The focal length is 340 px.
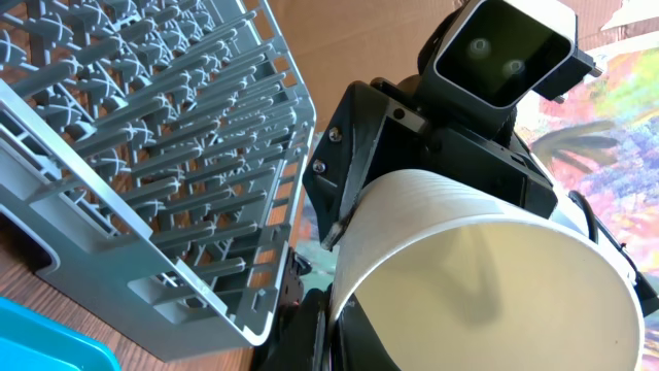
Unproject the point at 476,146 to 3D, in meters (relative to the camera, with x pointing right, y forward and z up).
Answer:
(0.071, 0.162, 0.019)

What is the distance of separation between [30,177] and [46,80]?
83 millimetres

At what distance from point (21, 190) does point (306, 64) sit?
679 mm

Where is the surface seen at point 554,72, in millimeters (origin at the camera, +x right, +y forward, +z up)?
(94, 139, 48)

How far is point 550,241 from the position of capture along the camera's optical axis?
9.2 centimetres

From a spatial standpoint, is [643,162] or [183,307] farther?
[643,162]

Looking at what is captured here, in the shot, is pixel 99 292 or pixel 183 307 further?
pixel 183 307

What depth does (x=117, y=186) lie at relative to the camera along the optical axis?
0.31m

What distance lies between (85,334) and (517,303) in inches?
12.14

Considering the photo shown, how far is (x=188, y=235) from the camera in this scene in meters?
0.30

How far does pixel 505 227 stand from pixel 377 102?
79mm

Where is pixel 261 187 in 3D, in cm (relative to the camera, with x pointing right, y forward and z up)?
(-10.2, 48.9, -0.1)

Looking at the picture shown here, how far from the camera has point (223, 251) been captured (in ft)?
1.38

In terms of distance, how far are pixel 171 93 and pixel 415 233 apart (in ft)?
1.38

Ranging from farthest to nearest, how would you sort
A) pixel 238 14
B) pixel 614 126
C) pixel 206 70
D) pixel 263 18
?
pixel 614 126, pixel 263 18, pixel 238 14, pixel 206 70

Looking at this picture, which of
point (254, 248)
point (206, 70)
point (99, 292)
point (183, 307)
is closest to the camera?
point (99, 292)

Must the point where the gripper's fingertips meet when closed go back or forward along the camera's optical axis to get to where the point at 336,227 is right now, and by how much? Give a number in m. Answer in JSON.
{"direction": "forward", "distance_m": 0.037}

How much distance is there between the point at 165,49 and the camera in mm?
412

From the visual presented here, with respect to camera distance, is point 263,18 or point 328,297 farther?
point 263,18

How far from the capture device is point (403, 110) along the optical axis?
0.16 metres

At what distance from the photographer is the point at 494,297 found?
0.383 feet

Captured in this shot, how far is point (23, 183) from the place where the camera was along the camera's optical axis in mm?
197

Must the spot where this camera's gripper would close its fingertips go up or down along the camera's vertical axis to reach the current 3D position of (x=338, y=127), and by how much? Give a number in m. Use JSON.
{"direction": "up", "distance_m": 0.061}

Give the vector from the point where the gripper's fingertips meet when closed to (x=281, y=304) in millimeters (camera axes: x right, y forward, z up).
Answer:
(-74, 413, -146)

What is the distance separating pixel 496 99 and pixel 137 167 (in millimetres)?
316

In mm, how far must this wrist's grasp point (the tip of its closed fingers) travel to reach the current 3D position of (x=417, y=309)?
49

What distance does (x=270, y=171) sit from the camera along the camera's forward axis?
1.482 ft
